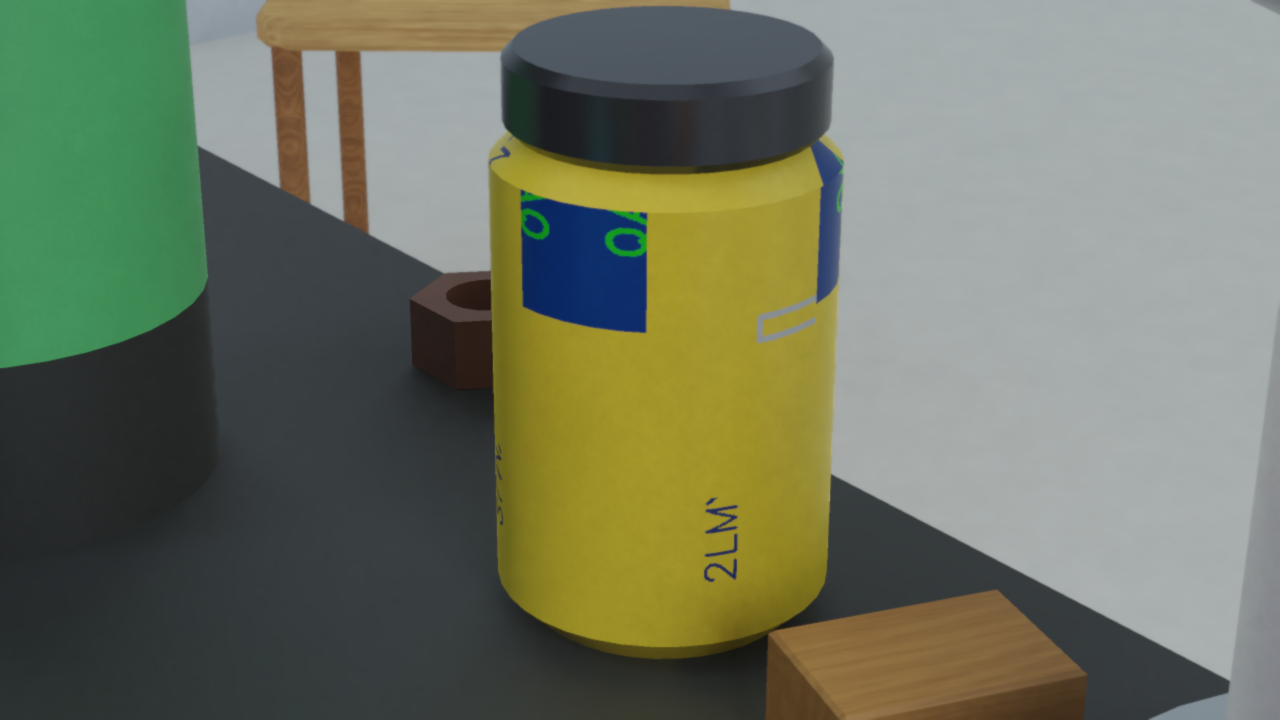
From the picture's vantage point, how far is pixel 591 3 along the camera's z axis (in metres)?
2.01

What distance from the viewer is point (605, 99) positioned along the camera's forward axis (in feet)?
1.13

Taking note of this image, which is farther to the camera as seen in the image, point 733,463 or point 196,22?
point 196,22

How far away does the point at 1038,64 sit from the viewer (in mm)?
3572

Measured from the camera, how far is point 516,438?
0.38m

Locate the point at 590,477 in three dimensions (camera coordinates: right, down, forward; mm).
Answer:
(-8, 20, 368)

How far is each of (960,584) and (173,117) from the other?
177 millimetres

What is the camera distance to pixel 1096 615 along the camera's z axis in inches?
15.76

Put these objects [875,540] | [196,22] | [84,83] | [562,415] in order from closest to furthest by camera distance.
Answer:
[562,415], [84,83], [875,540], [196,22]

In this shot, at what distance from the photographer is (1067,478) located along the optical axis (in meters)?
2.13

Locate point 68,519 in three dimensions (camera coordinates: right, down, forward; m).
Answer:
(-0.112, 0.031, 0.421)

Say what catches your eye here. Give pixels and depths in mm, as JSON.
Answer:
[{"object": "jar", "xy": [664, 325], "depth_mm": 354}]

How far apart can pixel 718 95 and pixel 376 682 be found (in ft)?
0.39

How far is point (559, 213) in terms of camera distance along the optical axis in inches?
13.86

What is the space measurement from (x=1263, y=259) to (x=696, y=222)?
2.49 metres

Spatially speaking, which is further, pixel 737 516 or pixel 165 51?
pixel 165 51

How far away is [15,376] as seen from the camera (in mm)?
406
